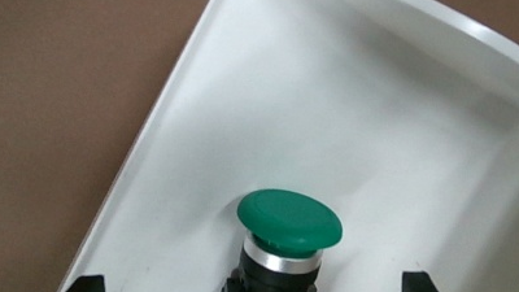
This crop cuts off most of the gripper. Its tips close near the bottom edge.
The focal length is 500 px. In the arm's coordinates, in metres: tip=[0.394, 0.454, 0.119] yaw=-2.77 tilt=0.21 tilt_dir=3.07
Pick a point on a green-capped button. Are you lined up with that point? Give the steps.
Green-capped button: at (291, 226)
Spot straight below the gripper: (250, 269)
Offset right in the picture ≈ 0.013 m
Offset up in the picture ≈ 0.015 m
Picture right, in the arm's axes = (cos(yaw), sin(yaw)) = (cos(-2.77), sin(-2.77)) = (-0.932, -0.363)
Picture up, in the arm's axes = (-sin(yaw), cos(yaw)) = (0.363, -0.932)
Move = offset right × picture right + offset up × picture up = 0.013 × (-0.932, -0.363) + 0.015 × (0.363, -0.932) = (-0.007, -0.019) m
New position = tip + move = (0.394, 0.454) + (-0.007, -0.019) = (0.387, 0.435) m
Length of the move = √((-0.007)² + (-0.019)²) = 0.02025 m
Lined up (within 0.02 m)? 0.02025 ≥ 0.02, so no
